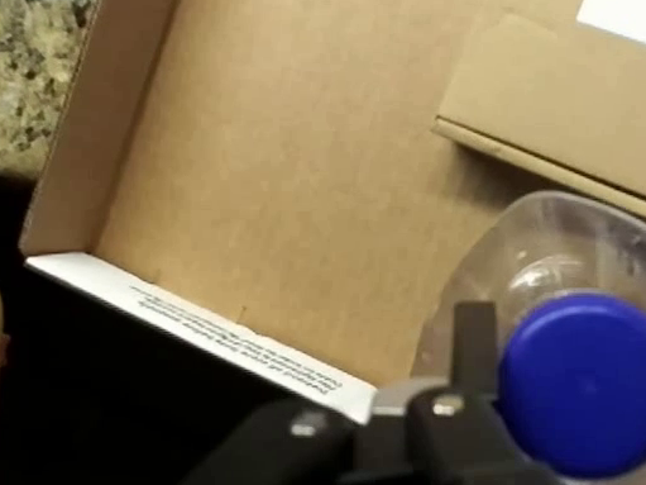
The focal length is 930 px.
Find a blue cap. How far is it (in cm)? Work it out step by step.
Pixel: (591, 383)
Endpoints: (589, 293), (589, 479)
Size in pixels = 479 - 293 = 186 px
Actual size ≈ 3.0 cm
Depth = focal length * actual size / size in pixels = 930 * 3.0 / 186 = 15.0 cm
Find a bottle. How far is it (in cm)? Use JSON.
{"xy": [579, 272], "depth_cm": 19.1}
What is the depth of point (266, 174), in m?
0.387
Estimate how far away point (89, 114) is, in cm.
38.5
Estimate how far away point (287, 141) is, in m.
0.384
